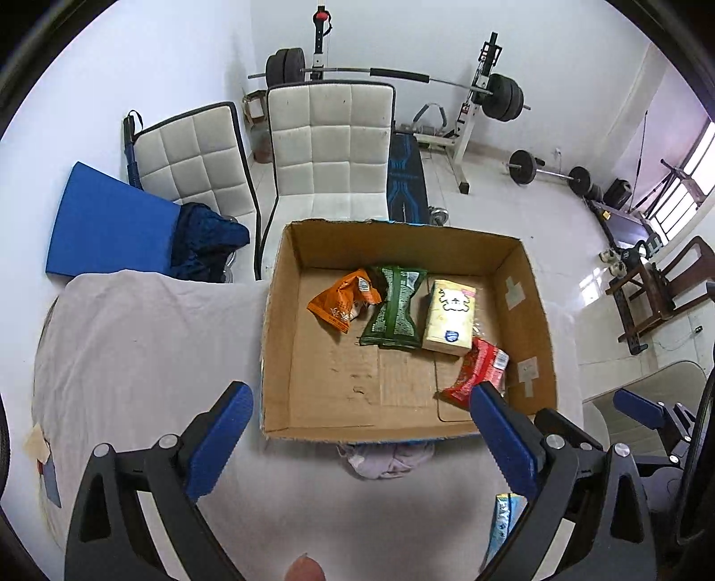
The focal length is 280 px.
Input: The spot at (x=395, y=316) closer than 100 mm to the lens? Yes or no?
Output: No.
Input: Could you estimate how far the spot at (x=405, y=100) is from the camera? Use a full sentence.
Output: In camera coordinates, the spot at (x=405, y=100) has a depth of 1420 mm.
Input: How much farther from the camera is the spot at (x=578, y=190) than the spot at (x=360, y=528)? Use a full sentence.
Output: In this image, the spot at (x=578, y=190) is behind the spot at (x=360, y=528) by roughly 1464 mm.
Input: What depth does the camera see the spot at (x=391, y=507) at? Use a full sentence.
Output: The z-distance from the camera to the spot at (x=391, y=507) is 272 mm.
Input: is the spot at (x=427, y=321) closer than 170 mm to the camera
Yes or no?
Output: No.
